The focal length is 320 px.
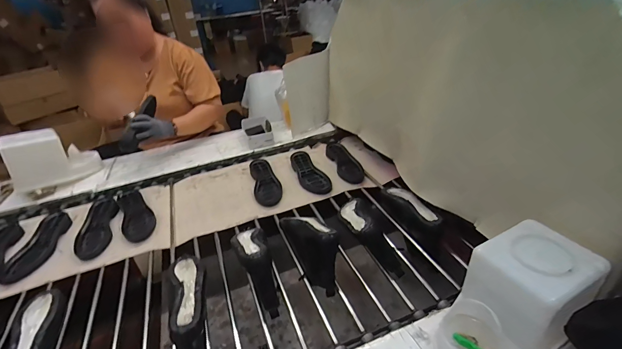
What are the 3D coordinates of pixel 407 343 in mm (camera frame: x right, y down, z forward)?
(168, 294, 554)

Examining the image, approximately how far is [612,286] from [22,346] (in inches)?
41.33

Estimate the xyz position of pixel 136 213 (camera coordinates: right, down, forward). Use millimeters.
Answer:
(-530, 120, 966)

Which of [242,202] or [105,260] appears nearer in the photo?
[105,260]

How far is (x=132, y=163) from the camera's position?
1.213 m

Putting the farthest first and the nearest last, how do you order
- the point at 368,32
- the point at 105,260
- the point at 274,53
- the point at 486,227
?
the point at 274,53 > the point at 368,32 > the point at 105,260 > the point at 486,227

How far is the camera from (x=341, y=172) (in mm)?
1083

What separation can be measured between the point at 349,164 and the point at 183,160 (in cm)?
62.0

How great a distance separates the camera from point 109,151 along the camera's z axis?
1.203 m

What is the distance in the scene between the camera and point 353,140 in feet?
4.199

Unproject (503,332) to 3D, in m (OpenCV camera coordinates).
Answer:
(0.297, 0.243, 0.491)

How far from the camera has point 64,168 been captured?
1.089m

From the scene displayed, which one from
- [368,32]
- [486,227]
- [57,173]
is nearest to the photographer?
[486,227]

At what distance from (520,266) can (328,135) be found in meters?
0.951

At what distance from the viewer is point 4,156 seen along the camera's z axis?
1005 millimetres

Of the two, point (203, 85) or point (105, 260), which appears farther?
point (203, 85)

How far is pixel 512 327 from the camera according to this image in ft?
1.574

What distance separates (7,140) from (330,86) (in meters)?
1.118

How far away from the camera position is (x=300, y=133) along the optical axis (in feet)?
4.474

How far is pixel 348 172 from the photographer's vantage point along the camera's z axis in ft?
3.546

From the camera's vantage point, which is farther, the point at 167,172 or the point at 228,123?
the point at 228,123

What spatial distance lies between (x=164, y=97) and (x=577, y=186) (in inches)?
51.43

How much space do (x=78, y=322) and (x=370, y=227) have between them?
2.192ft
